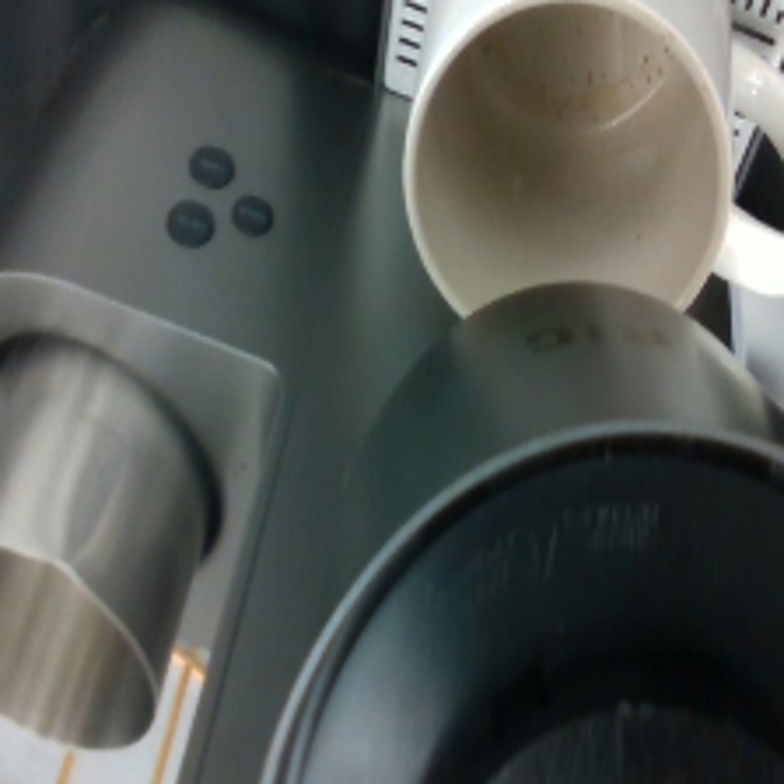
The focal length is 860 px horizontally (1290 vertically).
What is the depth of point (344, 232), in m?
0.318
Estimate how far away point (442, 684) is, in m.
0.118
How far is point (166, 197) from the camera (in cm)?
31.1
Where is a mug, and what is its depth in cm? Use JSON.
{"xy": [547, 141], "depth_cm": 33.2}
